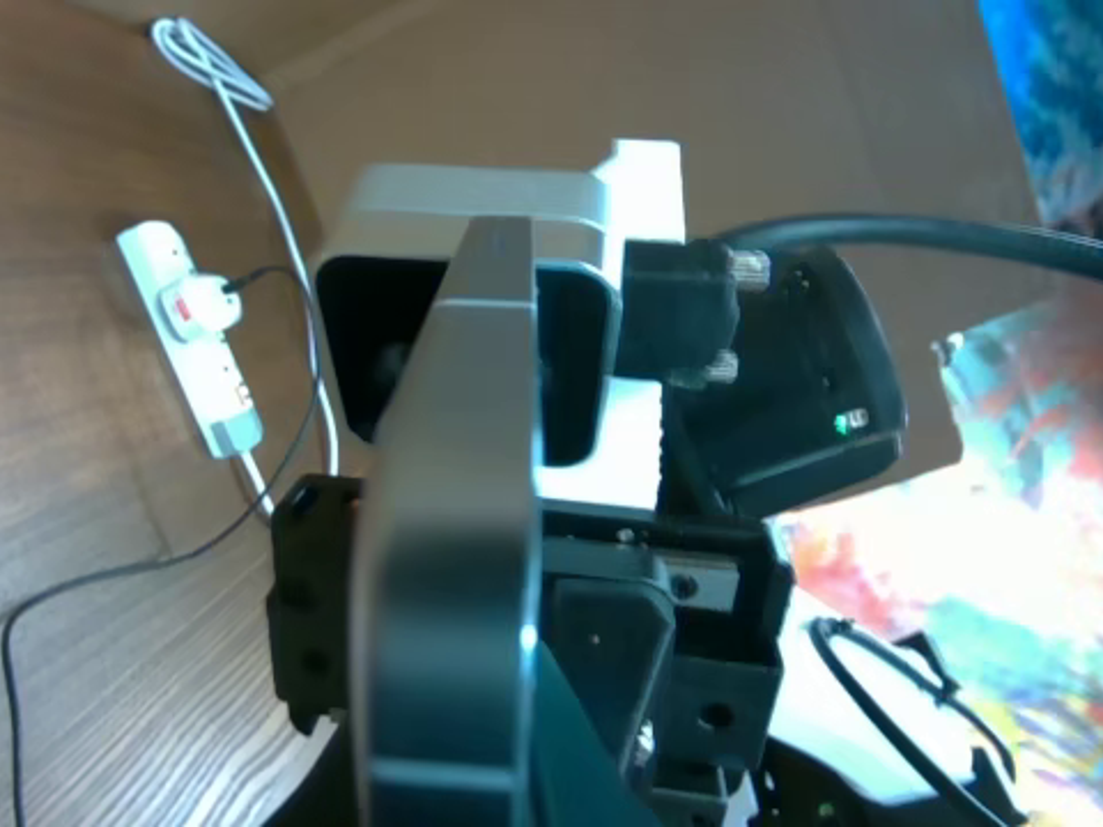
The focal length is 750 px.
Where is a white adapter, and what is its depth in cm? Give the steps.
Pixel: (196, 311)
Edge pixels: (153, 220), (255, 444)
Size in pixels = √((255 − 153)² + (444 − 220)²) = 246 px
True size ≈ 20.4 cm
Depth = focal length × true size ÷ size in pixels = 750 × 20.4 ÷ 246 = 62.2 cm
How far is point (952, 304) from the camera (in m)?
0.830
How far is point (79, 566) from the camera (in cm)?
46.8
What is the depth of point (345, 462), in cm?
83.3
